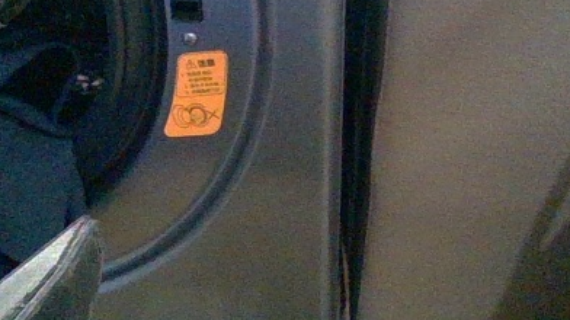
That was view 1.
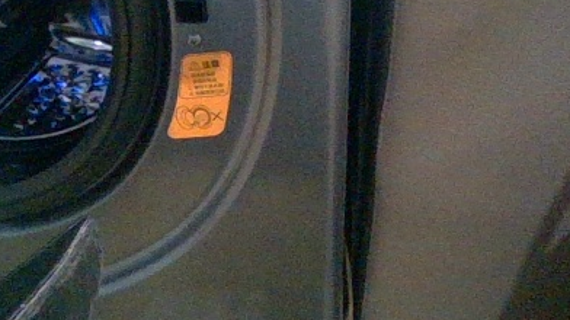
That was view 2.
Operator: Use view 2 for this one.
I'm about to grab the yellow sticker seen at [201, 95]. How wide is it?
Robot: 0.033m
